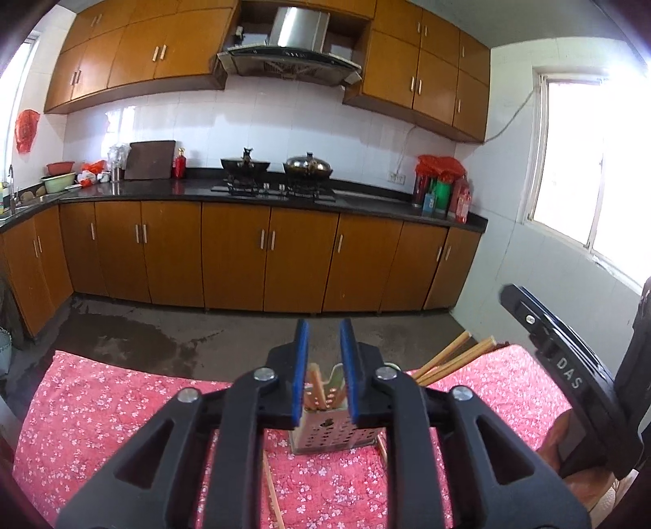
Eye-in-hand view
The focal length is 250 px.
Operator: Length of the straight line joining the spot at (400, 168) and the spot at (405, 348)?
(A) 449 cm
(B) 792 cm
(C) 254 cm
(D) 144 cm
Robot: D
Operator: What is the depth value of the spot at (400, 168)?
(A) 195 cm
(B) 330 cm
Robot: A
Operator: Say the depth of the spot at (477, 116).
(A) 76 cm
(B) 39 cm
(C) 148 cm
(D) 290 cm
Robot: C
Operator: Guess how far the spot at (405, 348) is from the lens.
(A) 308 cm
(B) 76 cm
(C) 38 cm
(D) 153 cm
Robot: D
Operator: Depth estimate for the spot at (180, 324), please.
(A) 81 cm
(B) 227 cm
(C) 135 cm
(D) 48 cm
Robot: C
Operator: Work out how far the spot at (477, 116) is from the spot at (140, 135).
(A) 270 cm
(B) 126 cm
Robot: A
